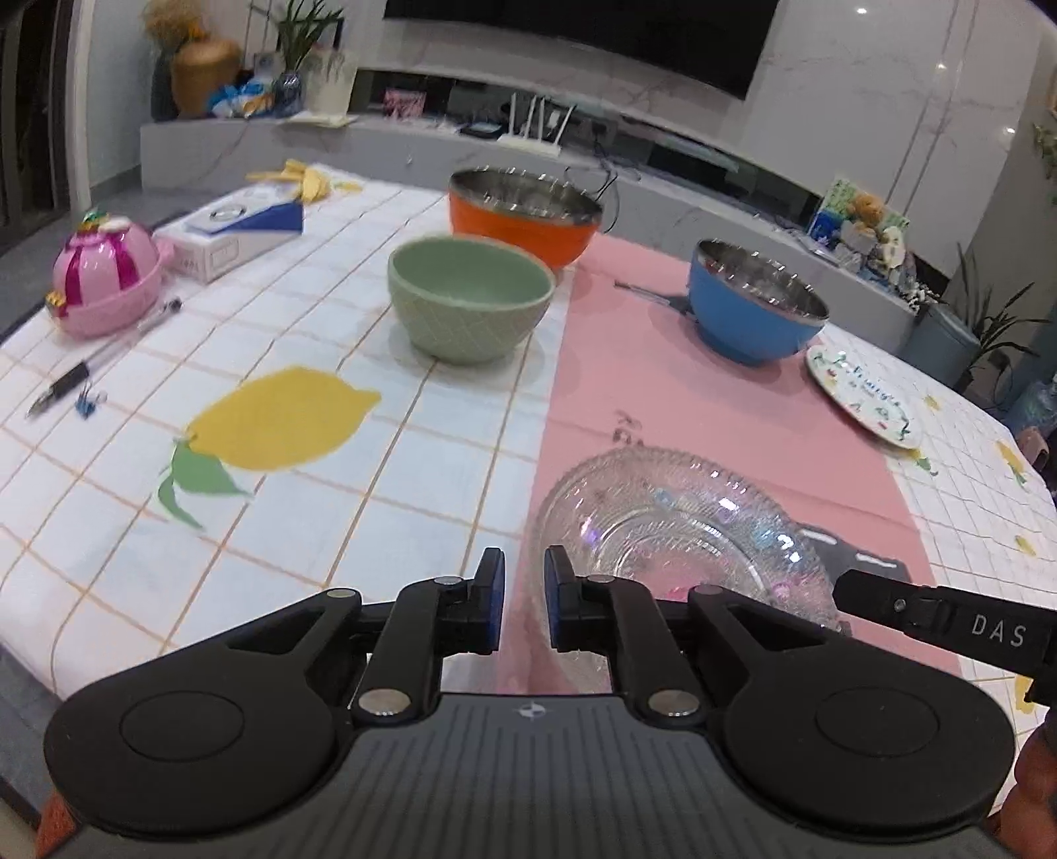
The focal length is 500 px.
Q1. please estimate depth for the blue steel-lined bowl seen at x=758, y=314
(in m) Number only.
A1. 0.325

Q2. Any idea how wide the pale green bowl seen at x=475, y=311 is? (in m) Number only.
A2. 0.084

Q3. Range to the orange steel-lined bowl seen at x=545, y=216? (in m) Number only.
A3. 0.320

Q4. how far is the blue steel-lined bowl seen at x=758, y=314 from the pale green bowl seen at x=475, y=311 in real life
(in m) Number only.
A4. 0.214

